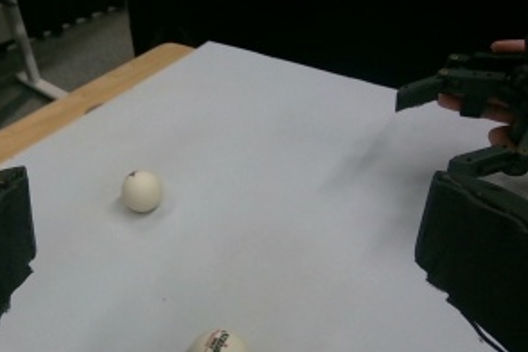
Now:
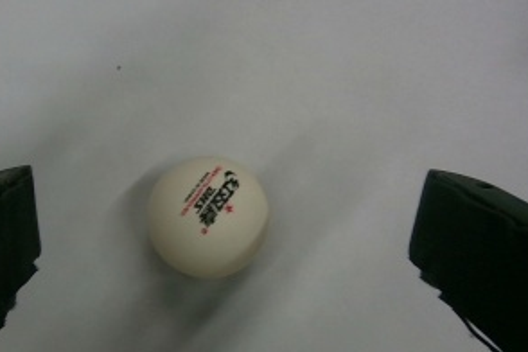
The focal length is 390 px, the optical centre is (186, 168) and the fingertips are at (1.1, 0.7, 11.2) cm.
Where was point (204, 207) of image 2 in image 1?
[214, 346]
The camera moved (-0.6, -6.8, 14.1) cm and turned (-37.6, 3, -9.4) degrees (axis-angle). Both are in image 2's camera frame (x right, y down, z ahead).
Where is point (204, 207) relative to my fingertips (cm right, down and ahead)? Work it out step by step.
Same point in image 1: (214, 346)
Lens distortion: small
With the camera's turn undone = (214, 346) rotated by (37.6, -3, 9.4) degrees = (185, 79)
Parallax in y = 79 − 207 = -128 px
Pixels from centre = 79 − 168 = -89 px
Depth = (focal length × move down − pixels from centre × move ahead) / parallax = (390 × (-6.8) − (-89) × 14.1) / (-128) = (-2652 − (-1254.9)) / (-128) = -1397.1 / (-128) = 10.9 cm
Right of the camera = (x − centre x) × depth / focal length = (204 − 186) × 10.9 / 390 = 0.5 cm
Down from the camera = (y − centre y) × depth / focal length = (207 − 168) × 10.9 / 390 = 1.1 cm
From the fingertips = (right, down, depth) − fingertips = (0.5, 1.1, 10.9) − (1.1, 0.7, 11.2) = (-0.6, 0.4, -0.3) cm
Is that point where the fingertips would close? yes
